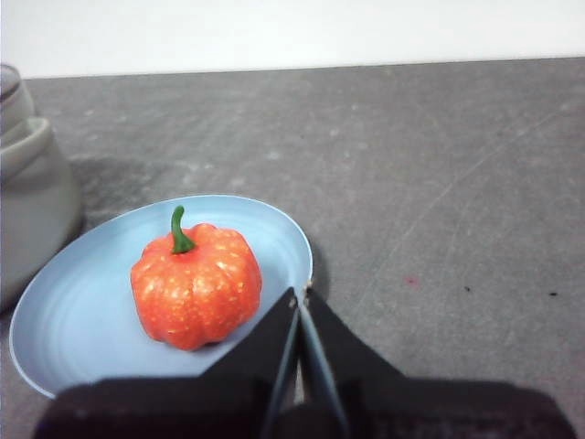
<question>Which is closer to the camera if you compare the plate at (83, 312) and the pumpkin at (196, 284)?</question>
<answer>the pumpkin</answer>
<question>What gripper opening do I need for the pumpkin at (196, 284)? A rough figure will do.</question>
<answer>about 7cm</answer>
